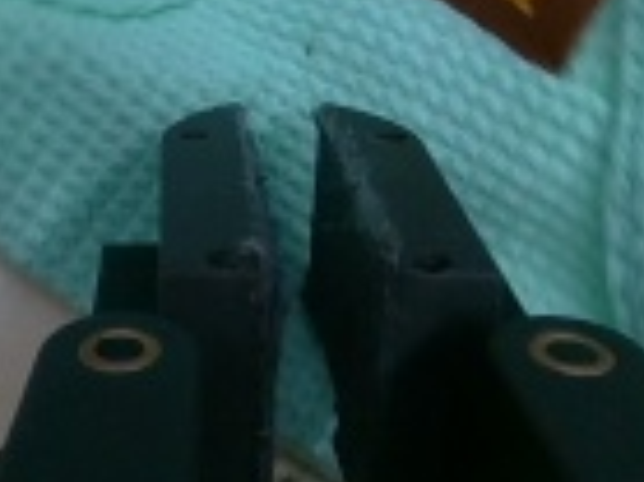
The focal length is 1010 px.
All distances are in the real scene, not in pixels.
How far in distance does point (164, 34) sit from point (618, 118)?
46mm

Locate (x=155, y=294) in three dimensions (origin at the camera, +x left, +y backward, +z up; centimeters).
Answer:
(1.4, -8.1, -0.4)

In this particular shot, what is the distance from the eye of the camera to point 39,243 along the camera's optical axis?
0.093m

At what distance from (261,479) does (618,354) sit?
27 millimetres

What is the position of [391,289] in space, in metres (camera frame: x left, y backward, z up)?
(-0.005, -0.074, -0.003)

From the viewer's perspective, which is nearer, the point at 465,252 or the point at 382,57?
the point at 465,252

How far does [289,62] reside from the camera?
9.9cm

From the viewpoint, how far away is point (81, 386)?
0.066m

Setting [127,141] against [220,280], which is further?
[127,141]

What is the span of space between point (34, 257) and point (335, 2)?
0.039 m

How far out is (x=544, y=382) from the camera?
0.069m

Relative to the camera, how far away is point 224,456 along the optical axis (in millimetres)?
77

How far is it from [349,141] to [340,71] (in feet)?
0.042

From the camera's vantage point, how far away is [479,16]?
103 millimetres

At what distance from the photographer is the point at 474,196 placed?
3.99 inches

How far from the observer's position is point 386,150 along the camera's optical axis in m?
0.090

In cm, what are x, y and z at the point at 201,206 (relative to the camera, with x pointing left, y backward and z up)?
(1.0, -8.1, 0.3)

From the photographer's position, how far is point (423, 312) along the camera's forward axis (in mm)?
75

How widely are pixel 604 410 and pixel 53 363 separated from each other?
36 millimetres

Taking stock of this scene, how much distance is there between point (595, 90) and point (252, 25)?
3.5cm

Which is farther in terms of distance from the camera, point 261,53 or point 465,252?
point 261,53
